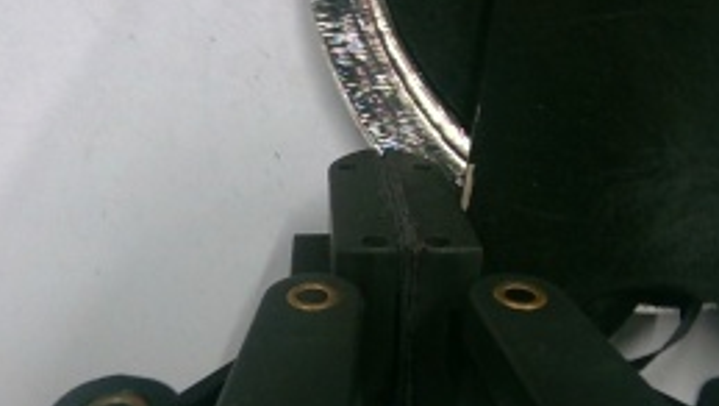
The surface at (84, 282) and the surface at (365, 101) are 6cm apart.
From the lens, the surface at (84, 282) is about 11cm away.
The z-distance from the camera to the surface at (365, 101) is 11cm.
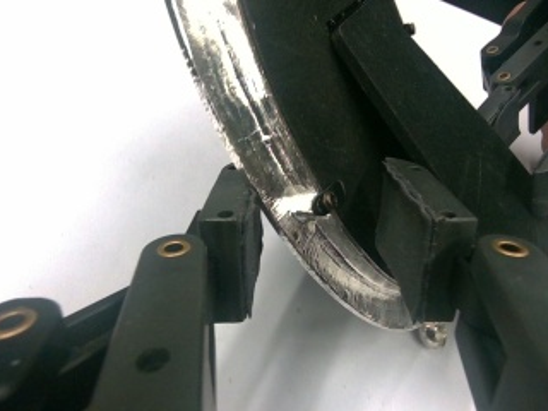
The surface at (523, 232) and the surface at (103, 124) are 19cm apart.
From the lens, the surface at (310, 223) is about 10cm away.
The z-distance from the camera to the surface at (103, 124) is 19cm.
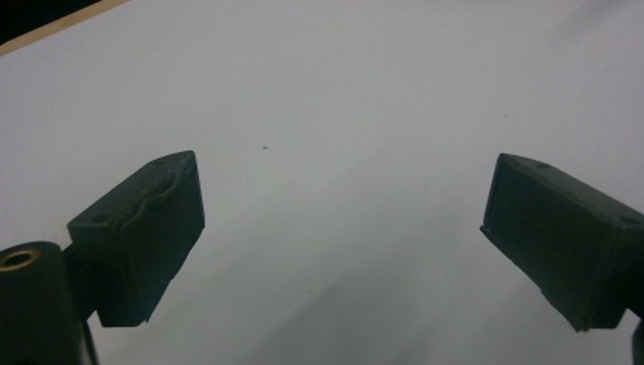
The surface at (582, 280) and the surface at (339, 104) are 15cm apart.
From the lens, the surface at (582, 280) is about 7cm away.
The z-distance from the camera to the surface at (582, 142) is 15cm.
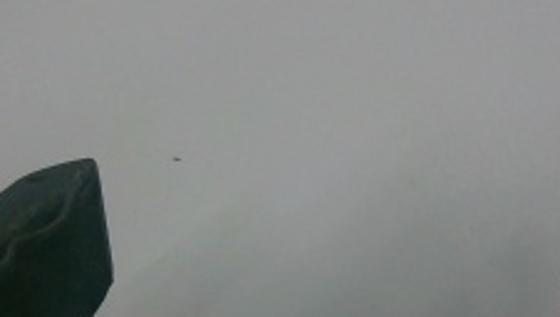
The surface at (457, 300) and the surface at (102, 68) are 16cm apart.
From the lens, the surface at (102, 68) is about 21cm away.
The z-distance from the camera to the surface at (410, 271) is 13cm.
